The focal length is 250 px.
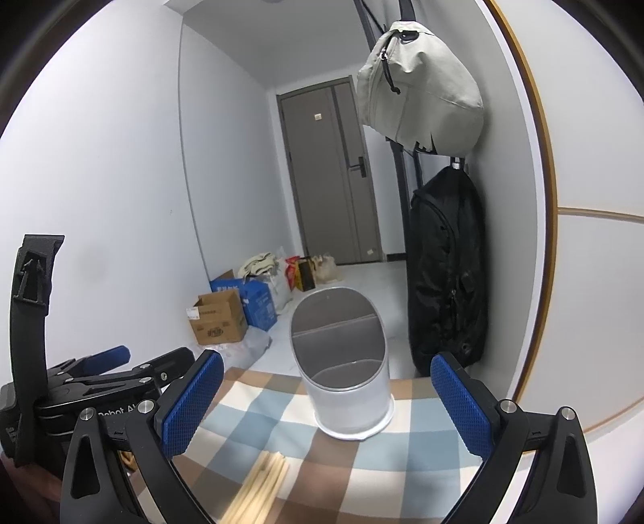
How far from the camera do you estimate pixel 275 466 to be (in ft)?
0.799

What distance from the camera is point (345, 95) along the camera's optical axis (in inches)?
79.10

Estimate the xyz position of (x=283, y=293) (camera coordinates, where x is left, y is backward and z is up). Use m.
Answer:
(0.318, -1.714, -0.096)

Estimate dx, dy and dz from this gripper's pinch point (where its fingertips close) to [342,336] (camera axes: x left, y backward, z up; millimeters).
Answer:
(-15, -166, -33)

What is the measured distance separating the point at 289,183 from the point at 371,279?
132.0 cm

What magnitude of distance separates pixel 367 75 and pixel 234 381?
1.918 ft

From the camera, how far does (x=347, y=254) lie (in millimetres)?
2631

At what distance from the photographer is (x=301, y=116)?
2204 millimetres

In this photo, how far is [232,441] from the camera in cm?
28.5

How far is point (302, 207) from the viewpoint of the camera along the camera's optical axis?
2573 mm

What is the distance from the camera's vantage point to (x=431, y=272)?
1.380 feet

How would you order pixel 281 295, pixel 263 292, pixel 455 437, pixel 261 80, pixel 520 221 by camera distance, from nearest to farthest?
pixel 455 437 < pixel 520 221 < pixel 263 292 < pixel 281 295 < pixel 261 80

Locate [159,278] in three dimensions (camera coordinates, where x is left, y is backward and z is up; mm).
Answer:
(822, -1005, 6)

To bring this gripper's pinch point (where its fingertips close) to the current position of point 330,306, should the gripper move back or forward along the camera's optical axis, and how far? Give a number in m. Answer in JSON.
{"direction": "forward", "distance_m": 0.194}

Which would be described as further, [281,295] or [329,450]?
[281,295]

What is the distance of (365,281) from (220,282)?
115.4 centimetres

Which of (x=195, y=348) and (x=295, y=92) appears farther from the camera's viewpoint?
(x=295, y=92)

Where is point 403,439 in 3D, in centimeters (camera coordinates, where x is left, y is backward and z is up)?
(-9.5, -25.6, -20.2)

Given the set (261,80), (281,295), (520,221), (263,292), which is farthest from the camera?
(261,80)

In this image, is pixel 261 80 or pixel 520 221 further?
pixel 261 80

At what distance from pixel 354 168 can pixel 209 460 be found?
2.480 metres

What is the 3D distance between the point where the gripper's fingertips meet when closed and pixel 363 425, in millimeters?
200

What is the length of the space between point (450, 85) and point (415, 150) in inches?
5.85

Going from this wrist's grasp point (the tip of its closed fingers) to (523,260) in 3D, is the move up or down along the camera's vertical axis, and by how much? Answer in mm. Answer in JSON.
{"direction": "up", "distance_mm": 63}

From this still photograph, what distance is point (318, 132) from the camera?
7.318ft

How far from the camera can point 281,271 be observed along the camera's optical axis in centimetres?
169.3

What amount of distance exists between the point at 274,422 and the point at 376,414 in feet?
0.514
